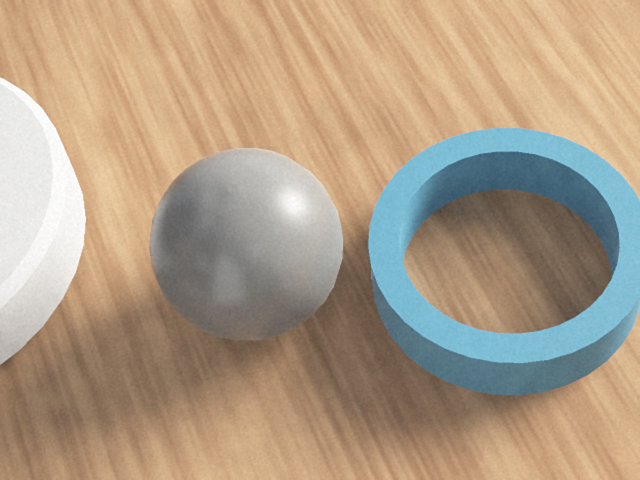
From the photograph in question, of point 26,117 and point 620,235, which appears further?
point 26,117

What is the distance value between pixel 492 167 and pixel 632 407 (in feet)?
0.335

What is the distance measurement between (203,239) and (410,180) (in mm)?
90

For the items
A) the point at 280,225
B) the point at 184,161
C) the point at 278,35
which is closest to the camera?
the point at 280,225

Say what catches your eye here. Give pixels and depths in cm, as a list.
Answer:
- ball (246,244): 38.5 cm

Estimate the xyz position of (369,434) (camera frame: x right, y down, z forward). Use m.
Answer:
(0.017, 0.066, 0.411)

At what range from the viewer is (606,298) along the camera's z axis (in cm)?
40.4

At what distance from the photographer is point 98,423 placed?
422mm

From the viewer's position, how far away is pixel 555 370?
40.2 centimetres

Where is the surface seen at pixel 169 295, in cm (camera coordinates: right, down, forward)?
(-5.0, 1.9, 40.4)

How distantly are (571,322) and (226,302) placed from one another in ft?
0.375

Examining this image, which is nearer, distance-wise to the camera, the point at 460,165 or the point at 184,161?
the point at 460,165

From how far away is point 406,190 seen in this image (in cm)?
43.6

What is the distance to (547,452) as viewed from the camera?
402 mm

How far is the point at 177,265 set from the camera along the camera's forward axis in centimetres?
39.3

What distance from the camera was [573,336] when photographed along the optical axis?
0.398 meters

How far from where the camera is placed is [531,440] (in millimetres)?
405

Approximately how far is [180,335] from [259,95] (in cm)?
11.4
